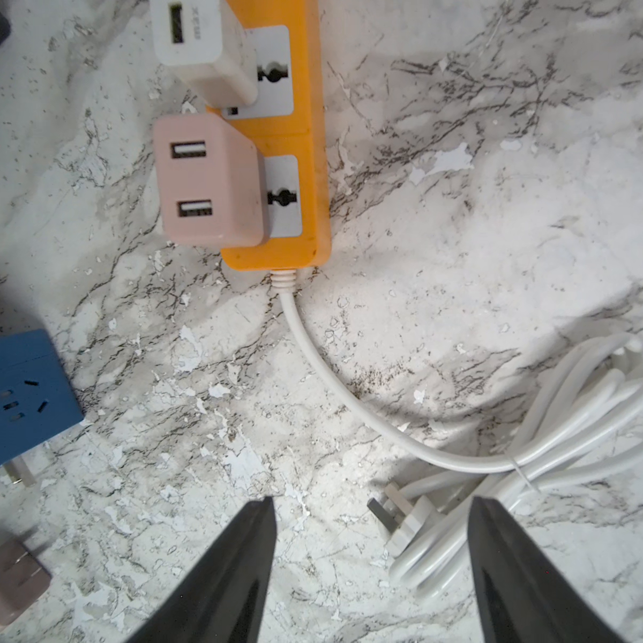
Q1. Give me the width of the pink charger plug at column 206, row 178, please. Reply in plain English.
A1. Approximately 41 mm.

Q2. Measure the white charger plug at column 201, row 50 to the orange power strip at column 312, row 139, straight line. Reply in plain English.
A2. Best guess: 51 mm.

Q3. Which one is less deep in the scene, the orange power strip at column 312, row 139 or the white charger plug at column 201, row 50? Reply in plain English.
A3. The white charger plug, it seems.

Q4. Please tell me the depth of the pink charger plug at column 206, row 178 as seen from the camera. Reply in plain English.
A4. About 125 mm from the camera.

